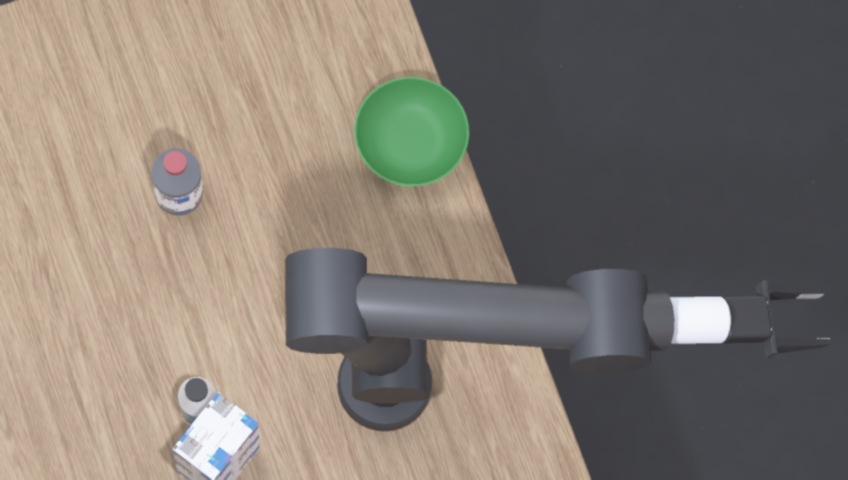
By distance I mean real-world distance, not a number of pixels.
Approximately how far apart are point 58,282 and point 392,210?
18.41 inches

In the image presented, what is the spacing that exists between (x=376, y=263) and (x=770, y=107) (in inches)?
50.26

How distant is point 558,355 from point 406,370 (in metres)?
1.199

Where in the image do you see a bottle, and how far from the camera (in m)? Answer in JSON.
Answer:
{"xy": [177, 181], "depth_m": 3.500}

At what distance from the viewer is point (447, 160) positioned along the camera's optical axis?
3.632 meters

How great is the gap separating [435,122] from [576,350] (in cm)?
63.4

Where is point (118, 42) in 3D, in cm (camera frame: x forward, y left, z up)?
(367.2, 42.7, 27.6)

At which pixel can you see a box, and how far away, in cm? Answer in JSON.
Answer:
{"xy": [217, 443], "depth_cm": 334.9}

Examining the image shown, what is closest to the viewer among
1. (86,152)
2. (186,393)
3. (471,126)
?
(186,393)

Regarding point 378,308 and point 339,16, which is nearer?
point 378,308

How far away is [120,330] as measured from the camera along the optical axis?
3.560m

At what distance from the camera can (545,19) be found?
15.338 feet

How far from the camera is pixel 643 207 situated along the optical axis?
4.589m

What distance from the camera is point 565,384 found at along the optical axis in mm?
4496

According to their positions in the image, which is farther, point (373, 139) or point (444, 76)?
point (444, 76)

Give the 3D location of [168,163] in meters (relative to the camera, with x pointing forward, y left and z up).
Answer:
(3.480, 0.339, 0.101)

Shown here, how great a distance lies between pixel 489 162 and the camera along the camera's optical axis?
459.7cm

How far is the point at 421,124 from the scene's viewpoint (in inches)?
144.04

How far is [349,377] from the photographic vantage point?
3.524 meters
